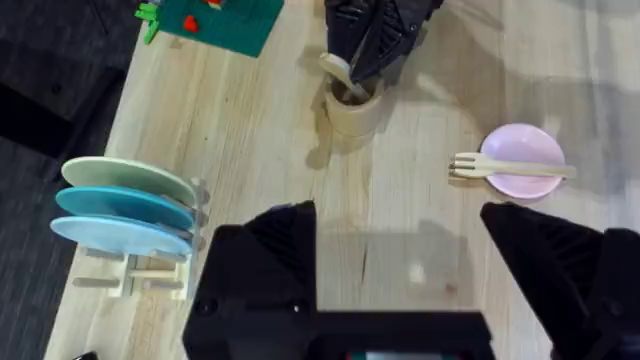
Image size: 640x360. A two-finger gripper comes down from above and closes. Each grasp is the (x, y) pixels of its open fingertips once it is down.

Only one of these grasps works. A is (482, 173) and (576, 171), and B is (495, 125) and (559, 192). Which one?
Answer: B

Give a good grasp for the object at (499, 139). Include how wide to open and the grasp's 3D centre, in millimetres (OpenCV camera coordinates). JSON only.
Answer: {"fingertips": [[515, 205], [516, 122]], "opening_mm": 90, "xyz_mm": [203, -21, 372]}

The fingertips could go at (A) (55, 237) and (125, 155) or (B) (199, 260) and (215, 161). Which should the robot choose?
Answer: A

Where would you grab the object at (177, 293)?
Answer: [[79, 251], [118, 154]]

